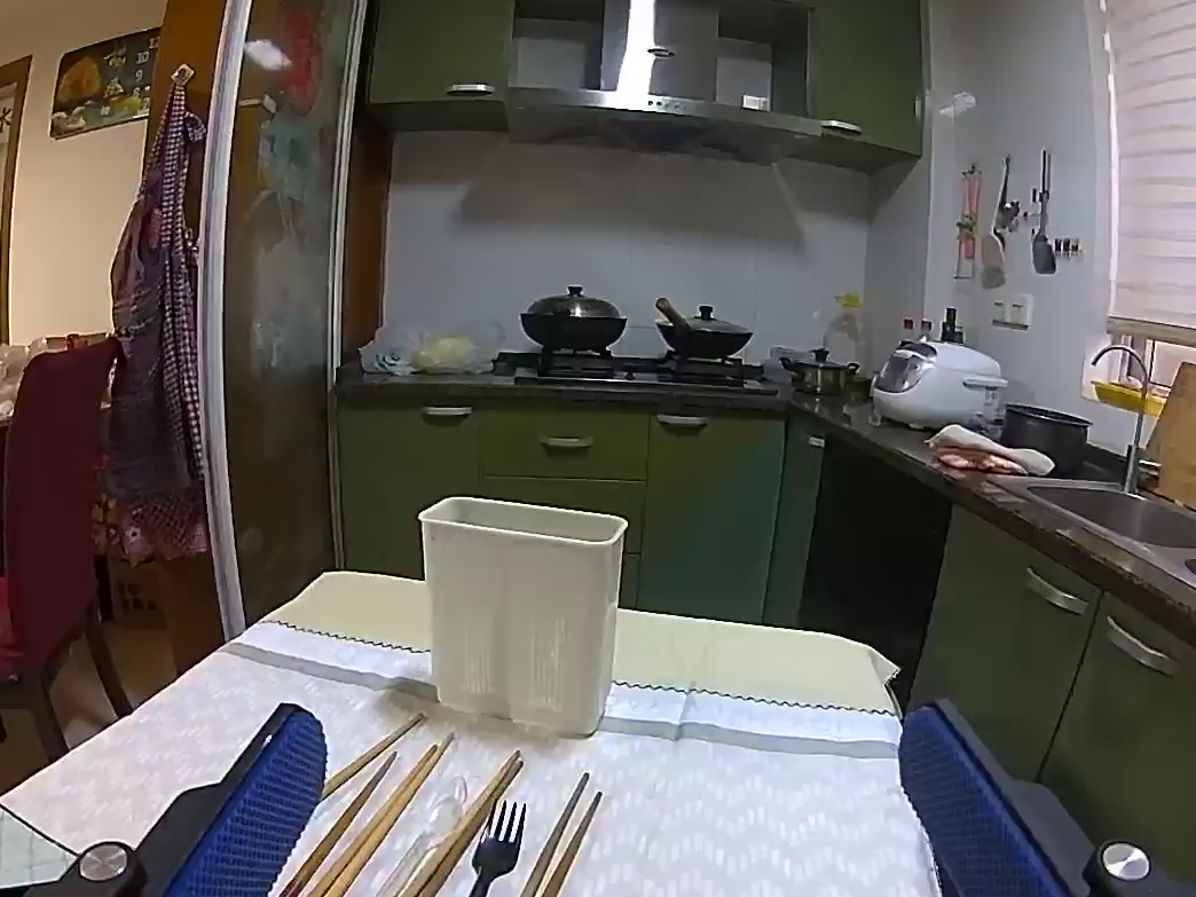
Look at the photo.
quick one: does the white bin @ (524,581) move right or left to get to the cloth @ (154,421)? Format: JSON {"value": "left"}
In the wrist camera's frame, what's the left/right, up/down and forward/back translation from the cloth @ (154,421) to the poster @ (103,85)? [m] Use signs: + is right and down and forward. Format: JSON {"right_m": -1.078, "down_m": -1.540, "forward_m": 0.648}
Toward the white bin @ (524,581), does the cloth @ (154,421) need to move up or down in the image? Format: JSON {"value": "down"}
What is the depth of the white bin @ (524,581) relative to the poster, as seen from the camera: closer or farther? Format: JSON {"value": "closer"}
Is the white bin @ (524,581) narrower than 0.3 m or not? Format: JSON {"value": true}
